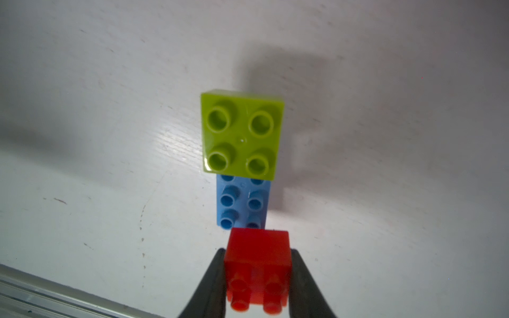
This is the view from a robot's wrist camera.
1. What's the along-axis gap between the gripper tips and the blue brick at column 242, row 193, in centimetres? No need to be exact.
2 centimeters.
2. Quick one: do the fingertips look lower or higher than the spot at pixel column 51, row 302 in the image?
In the image, the fingertips appear higher than the spot at pixel column 51, row 302.
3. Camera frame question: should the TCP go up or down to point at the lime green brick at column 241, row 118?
Up.
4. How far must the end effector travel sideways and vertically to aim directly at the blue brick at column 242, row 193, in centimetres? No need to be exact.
1 centimeter left; 3 centimeters up.
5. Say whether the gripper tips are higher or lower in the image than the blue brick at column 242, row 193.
In the image, the gripper tips appear lower than the blue brick at column 242, row 193.
